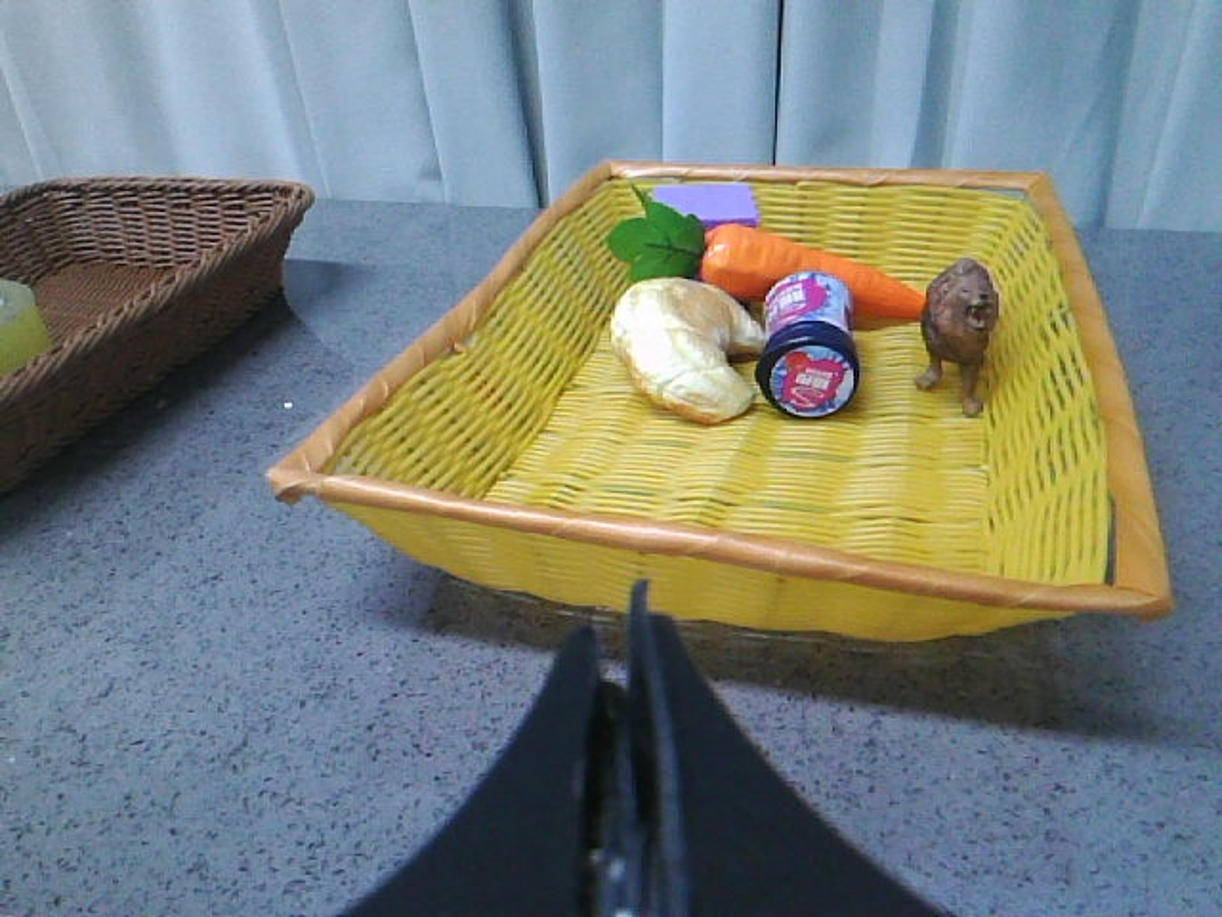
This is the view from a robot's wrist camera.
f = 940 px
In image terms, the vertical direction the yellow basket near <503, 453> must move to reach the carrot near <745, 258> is up.
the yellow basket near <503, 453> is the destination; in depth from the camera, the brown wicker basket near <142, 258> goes closer
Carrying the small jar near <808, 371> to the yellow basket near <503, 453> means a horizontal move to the left in the frame.
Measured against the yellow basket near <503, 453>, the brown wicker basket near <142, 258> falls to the left in the image.
